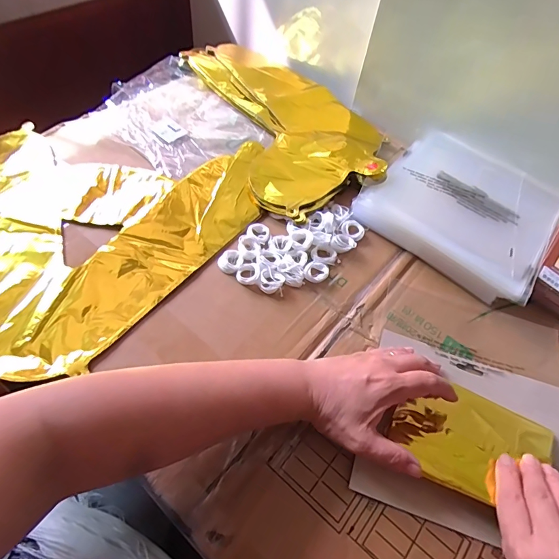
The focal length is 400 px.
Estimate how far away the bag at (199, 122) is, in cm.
59.2
